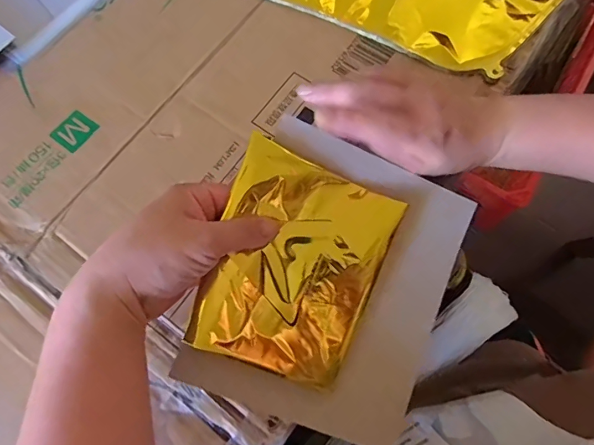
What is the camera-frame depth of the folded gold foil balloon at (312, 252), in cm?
30.2
